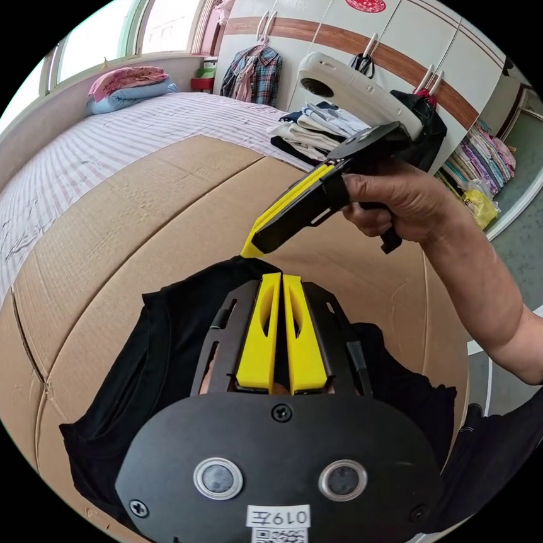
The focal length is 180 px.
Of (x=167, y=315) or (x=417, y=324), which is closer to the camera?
(x=167, y=315)

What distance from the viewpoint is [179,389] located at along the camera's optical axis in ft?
0.501

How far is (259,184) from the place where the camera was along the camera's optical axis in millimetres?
364

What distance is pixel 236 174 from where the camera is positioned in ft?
1.211

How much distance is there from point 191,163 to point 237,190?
0.158 m

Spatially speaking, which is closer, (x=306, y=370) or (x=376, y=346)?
(x=306, y=370)

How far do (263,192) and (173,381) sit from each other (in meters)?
0.358

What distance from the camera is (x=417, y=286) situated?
1.030 feet

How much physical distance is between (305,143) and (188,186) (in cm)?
40.0

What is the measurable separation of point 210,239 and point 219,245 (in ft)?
0.062

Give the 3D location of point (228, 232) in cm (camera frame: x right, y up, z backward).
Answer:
(-6.9, 6.4, -28.1)

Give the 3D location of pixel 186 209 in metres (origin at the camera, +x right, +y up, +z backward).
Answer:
(-0.153, 0.111, -0.287)

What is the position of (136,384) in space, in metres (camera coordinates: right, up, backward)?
(-0.155, -0.126, -0.141)

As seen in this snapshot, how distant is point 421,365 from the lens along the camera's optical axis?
0.221 metres

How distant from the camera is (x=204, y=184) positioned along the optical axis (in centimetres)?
33.0

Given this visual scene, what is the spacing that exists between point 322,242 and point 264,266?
4.96 inches

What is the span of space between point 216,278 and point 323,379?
195 mm

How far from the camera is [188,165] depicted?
13.94 inches

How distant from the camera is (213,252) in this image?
25.6 centimetres

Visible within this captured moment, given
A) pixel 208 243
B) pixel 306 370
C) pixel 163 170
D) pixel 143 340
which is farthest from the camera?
pixel 163 170

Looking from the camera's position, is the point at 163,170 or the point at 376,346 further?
the point at 163,170

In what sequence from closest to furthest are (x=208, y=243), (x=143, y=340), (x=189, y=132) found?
(x=143, y=340)
(x=208, y=243)
(x=189, y=132)

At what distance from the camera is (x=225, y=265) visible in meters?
0.236
